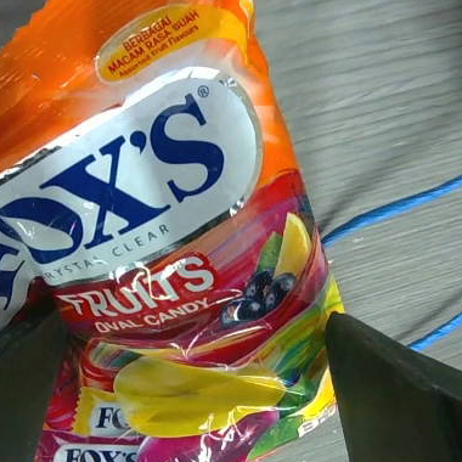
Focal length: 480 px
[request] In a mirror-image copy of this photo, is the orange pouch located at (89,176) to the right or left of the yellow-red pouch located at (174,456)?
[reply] Right.
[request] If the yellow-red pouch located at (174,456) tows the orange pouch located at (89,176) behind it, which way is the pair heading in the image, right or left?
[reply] Right.
